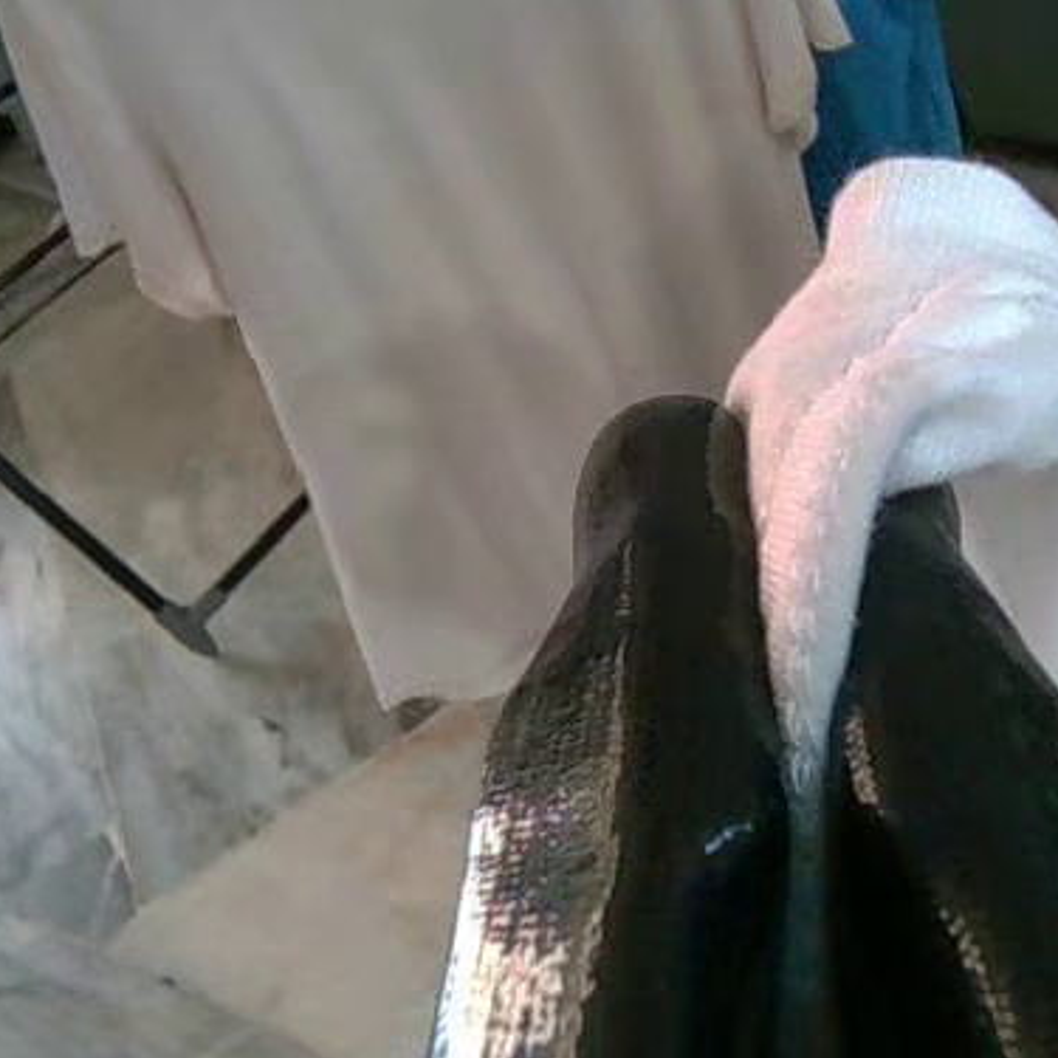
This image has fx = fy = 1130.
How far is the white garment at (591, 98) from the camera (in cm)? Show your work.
True span: about 45.3 cm
Edges: (132, 253), (840, 14)
Apparent span = sqrt((840 - 132)^2 + (253 - 14)^2) = 747 px
Distance = focal length * true span / apparent span = 1130 * 45.3 / 747 = 68.5 cm
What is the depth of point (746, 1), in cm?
67.4
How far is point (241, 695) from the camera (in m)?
1.014
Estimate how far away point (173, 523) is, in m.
1.175
